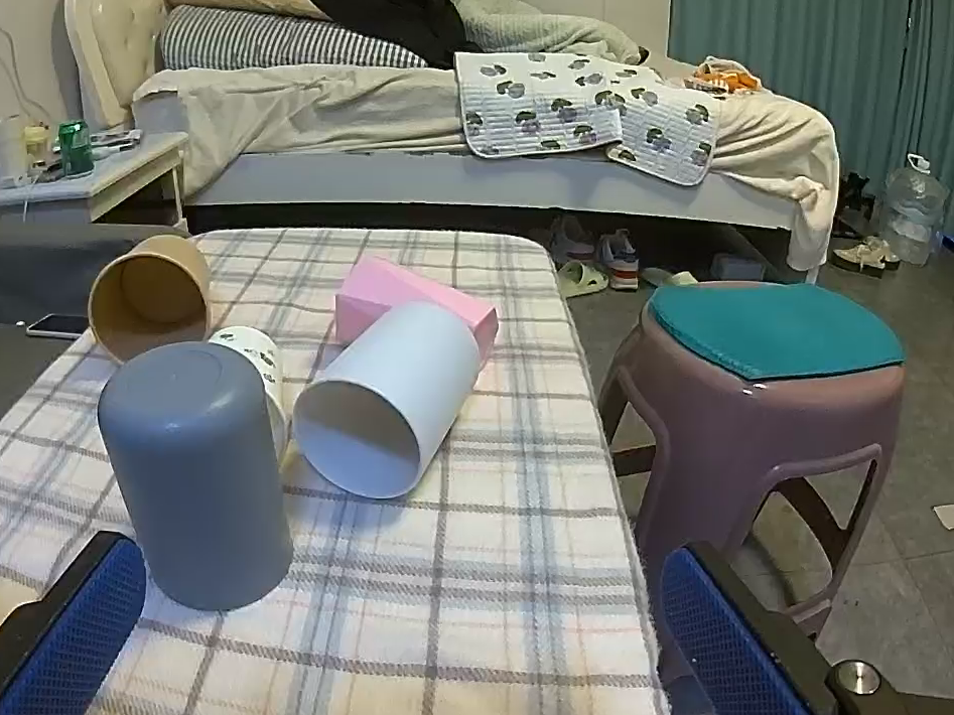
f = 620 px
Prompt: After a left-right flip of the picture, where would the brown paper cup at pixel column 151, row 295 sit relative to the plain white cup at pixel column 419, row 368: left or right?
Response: right

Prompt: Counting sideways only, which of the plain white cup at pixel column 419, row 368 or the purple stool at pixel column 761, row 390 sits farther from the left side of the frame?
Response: the purple stool

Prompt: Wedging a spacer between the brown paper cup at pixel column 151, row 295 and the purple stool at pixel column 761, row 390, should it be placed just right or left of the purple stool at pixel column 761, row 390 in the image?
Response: left

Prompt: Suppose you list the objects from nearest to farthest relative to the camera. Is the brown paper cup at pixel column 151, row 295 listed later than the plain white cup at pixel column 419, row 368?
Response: yes

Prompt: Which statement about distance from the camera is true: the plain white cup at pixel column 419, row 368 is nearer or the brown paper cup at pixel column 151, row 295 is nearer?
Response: the plain white cup is nearer

